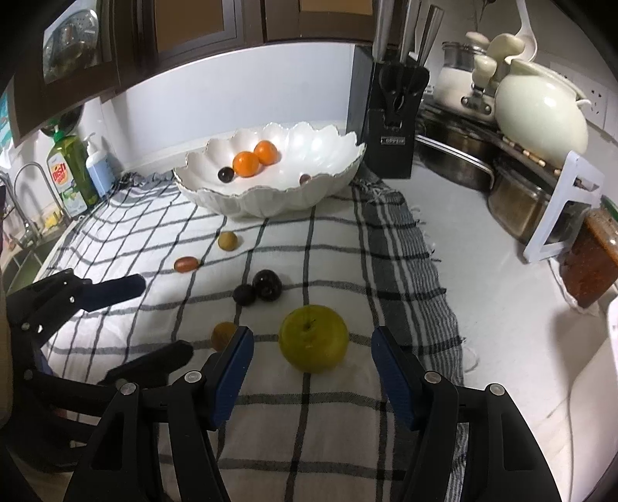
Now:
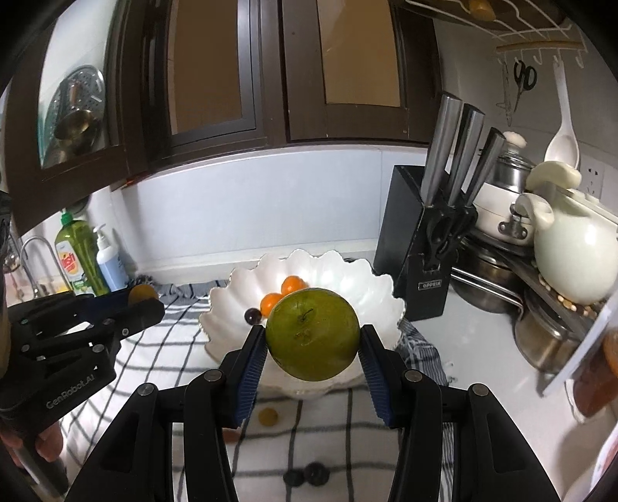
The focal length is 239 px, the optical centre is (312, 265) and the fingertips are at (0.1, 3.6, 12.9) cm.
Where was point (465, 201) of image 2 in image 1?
[416, 61]
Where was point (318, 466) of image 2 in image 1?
[269, 271]
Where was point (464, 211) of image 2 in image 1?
[413, 66]
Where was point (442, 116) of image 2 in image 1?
out of view
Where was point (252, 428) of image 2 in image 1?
[212, 254]
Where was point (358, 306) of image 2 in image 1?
[325, 162]
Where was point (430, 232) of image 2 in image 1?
[382, 82]
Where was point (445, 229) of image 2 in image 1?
[396, 79]
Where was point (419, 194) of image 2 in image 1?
[371, 54]
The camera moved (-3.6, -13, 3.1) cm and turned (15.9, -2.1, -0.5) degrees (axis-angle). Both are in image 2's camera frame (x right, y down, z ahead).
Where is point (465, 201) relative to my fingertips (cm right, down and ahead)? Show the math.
Match in image 1: (416, 61)
Lens distortion: too large to triangulate
Estimated depth ~ 24.7 cm
Right of the camera ~ 19.1 cm
Down from the camera ~ -8.1 cm
From the fingertips = (right, down, depth) - fingertips = (19.1, -8.1, 24.7) - (0.1, 3.6, 12.9) = (19.0, -11.7, 11.8) cm
Between the fingers? no
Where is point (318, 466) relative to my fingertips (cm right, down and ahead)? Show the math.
Match in image 1: (269, 271)
Lens distortion: too large to triangulate
Estimated depth ~ 16.8 cm
Right of the camera ~ 0.6 cm
Down from the camera ~ 19.1 cm
From the fingertips = (right, down, depth) - fingertips = (0.6, 19.1, 16.8) - (0.1, 3.6, 12.9) = (0.5, 15.5, 3.9) cm
Between the fingers? no
